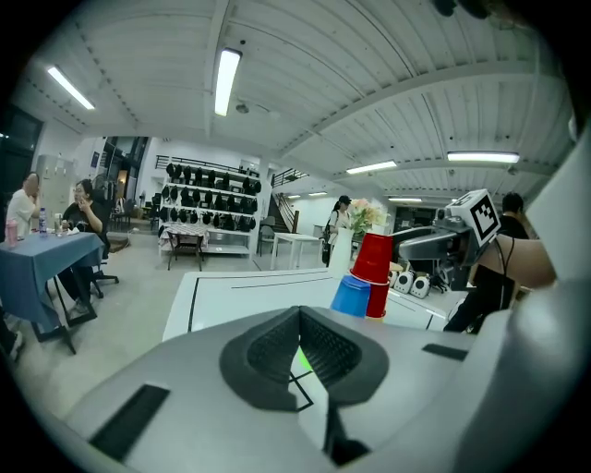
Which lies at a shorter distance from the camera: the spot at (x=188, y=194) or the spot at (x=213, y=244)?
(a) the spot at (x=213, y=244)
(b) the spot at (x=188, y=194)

b

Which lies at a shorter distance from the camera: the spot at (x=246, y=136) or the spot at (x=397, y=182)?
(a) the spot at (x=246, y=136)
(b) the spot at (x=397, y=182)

a

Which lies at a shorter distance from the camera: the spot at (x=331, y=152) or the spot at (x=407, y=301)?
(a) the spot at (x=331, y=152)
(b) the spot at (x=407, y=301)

b

